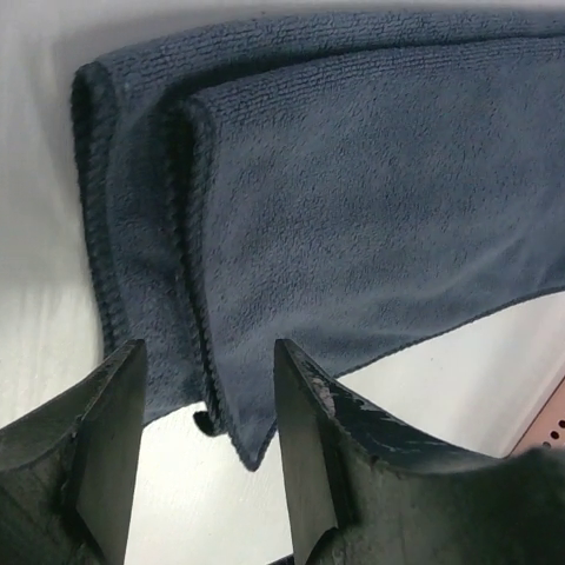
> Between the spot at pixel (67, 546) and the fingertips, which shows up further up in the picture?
The fingertips.
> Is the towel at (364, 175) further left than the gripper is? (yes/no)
No.
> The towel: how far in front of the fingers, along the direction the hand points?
65 millimetres.
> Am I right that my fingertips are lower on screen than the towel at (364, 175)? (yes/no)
Yes.
